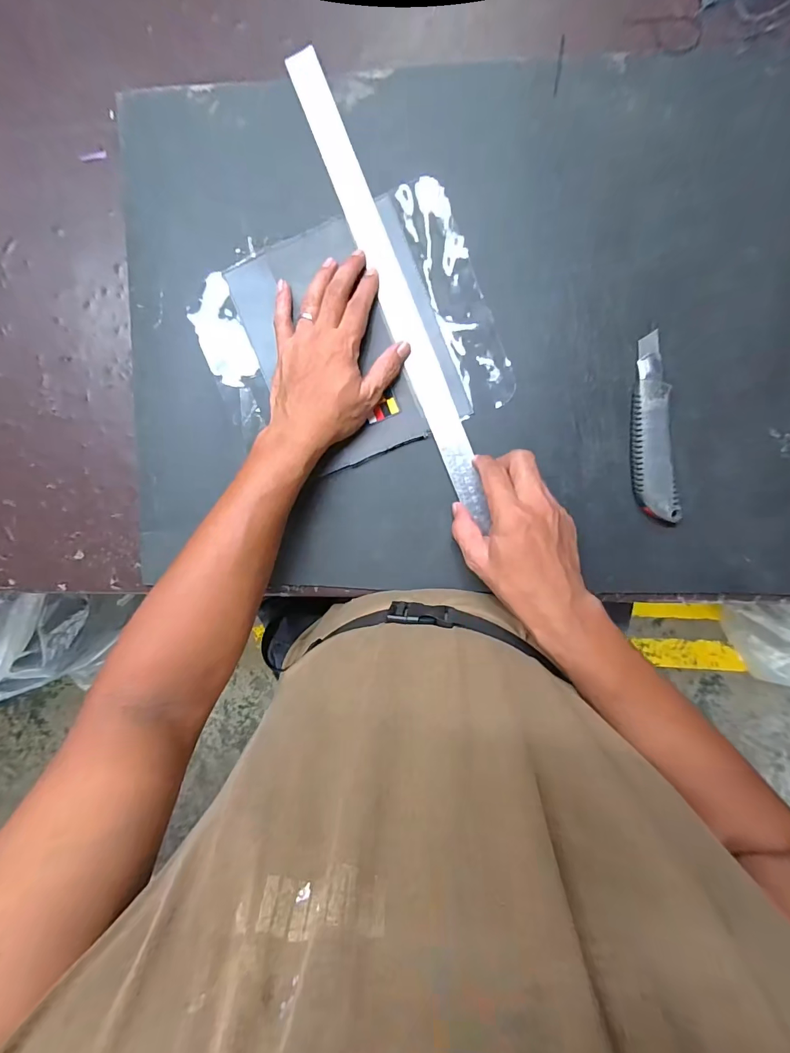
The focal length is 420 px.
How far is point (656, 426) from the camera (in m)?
0.370
